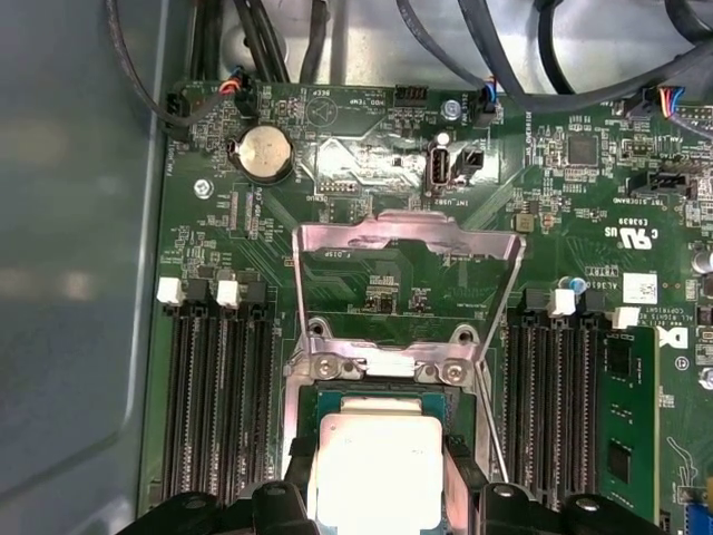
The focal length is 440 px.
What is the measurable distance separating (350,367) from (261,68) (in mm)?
129

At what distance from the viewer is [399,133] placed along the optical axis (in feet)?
0.563

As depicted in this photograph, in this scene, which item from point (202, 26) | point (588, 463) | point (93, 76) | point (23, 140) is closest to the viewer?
point (23, 140)

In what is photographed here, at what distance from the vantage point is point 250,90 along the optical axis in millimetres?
162

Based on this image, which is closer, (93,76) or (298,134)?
(93,76)

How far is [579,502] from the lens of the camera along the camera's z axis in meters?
0.102

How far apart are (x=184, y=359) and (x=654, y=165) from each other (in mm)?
194

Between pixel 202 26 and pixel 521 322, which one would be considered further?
pixel 202 26

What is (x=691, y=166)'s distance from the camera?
0.170 metres

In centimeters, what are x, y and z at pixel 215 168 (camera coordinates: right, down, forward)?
(-5.4, -4.0, 17.1)

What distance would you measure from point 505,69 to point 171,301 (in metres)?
0.134

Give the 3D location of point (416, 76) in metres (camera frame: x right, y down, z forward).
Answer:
(0.026, -0.083, 0.187)

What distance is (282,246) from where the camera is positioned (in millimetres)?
169

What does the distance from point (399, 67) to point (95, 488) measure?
193 mm

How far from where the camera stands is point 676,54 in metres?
0.187

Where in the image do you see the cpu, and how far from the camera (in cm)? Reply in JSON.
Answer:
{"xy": [373, 461], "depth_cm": 14.9}

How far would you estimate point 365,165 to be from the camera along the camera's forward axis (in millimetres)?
171

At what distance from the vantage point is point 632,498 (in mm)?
138
